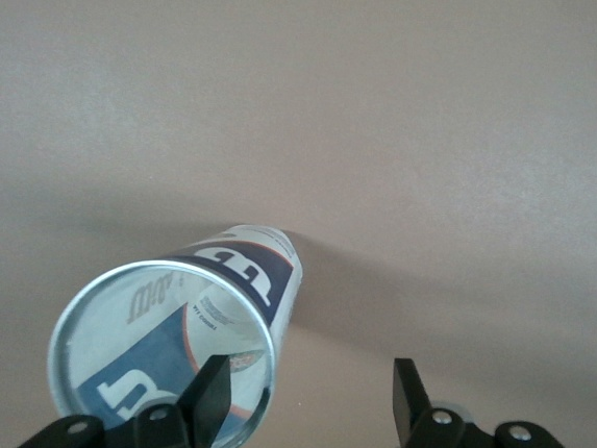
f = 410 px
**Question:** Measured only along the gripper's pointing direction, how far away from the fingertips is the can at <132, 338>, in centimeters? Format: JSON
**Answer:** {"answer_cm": 1.2}

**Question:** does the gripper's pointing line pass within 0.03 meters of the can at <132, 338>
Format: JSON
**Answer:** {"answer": false}

